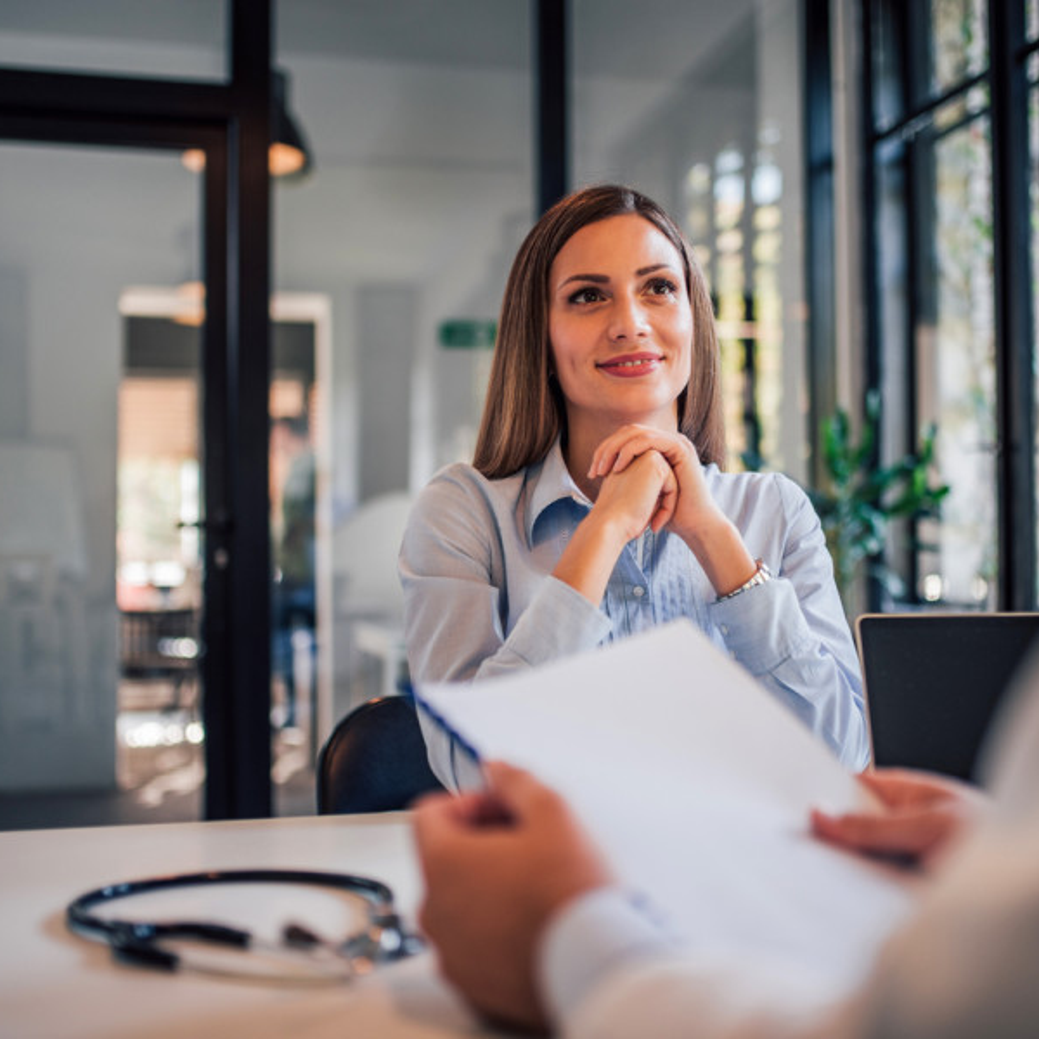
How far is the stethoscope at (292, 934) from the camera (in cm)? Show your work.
Opposite edges: (67, 928), (414, 930)
Actual size ≈ 23.2 cm
Size in the image = sqrt((414 - 67)^2 + (930 - 928)^2) = 347 px
Focal length ≈ 1150 px
Distance from the camera = focal length * actual size / size in the image = 1150 * 23.2 / 347 = 76.9 cm
